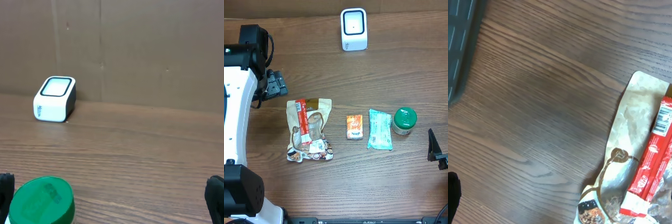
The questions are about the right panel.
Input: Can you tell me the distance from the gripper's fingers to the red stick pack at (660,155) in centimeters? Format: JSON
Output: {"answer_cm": 17.6}
